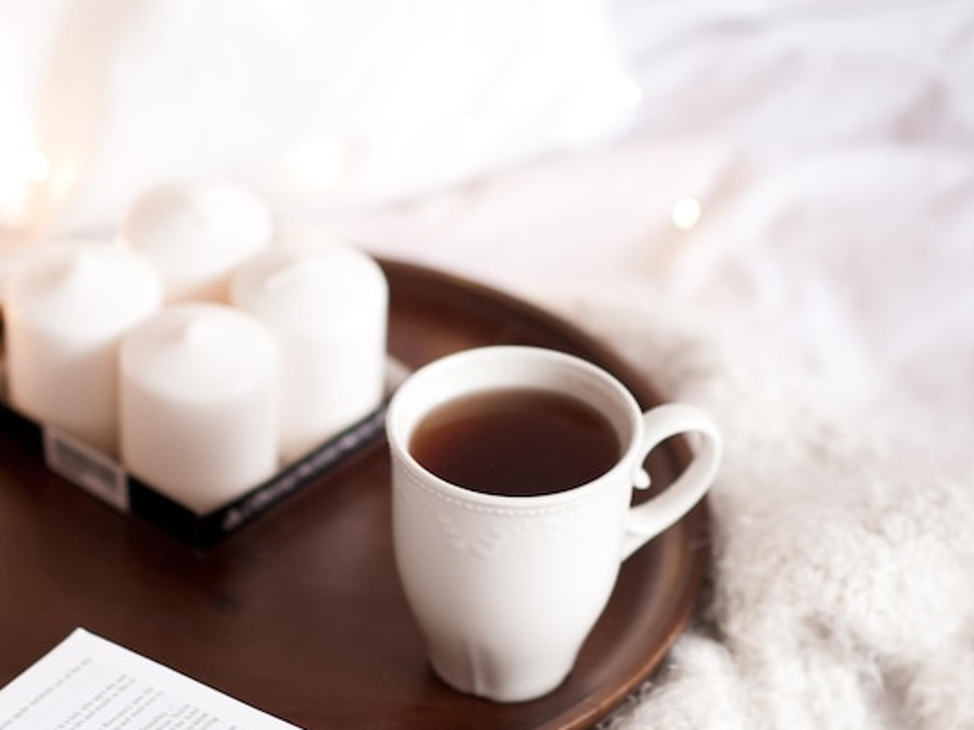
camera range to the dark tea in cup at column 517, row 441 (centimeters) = 85.3
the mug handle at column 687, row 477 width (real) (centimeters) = 2.8
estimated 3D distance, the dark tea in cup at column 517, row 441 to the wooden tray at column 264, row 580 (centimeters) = 12.9
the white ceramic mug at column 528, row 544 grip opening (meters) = 0.092
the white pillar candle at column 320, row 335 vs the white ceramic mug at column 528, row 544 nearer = white ceramic mug
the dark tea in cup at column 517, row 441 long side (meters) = 0.076
